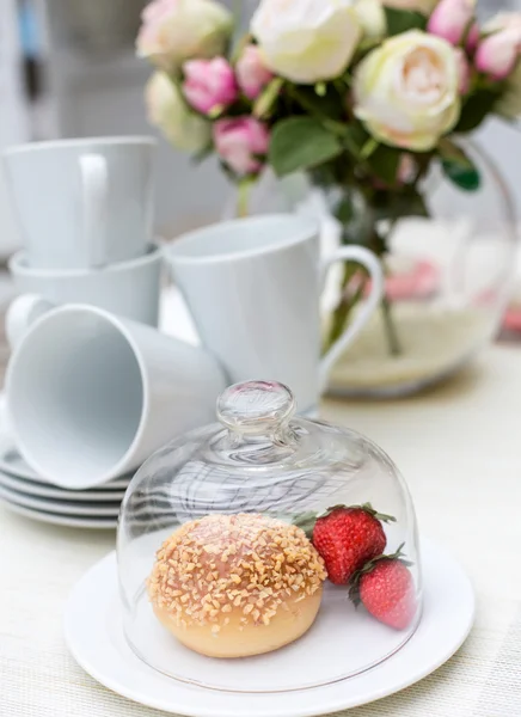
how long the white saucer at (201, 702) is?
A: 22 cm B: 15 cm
B
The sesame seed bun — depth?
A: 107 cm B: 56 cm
B
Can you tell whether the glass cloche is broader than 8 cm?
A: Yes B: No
A
